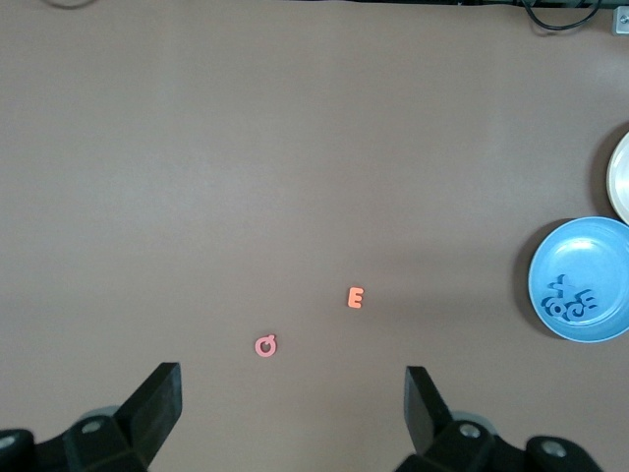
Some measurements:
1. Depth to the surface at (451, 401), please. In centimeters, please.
62.4
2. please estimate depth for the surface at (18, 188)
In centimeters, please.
59.8
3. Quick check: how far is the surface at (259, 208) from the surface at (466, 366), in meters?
0.422
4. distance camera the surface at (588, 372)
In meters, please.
0.624
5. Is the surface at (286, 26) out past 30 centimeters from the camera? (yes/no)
yes
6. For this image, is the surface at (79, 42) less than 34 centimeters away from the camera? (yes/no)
no
